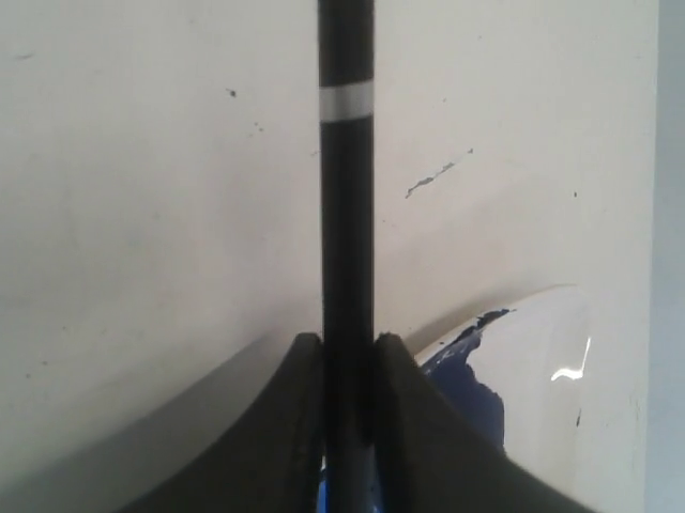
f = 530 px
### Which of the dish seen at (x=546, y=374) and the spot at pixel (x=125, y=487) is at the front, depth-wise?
The spot at pixel (x=125, y=487).

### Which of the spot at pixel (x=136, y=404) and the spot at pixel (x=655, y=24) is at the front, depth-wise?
The spot at pixel (x=136, y=404).

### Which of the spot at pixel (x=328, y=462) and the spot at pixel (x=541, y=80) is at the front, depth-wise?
The spot at pixel (x=328, y=462).

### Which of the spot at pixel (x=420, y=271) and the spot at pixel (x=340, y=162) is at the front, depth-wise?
The spot at pixel (x=340, y=162).

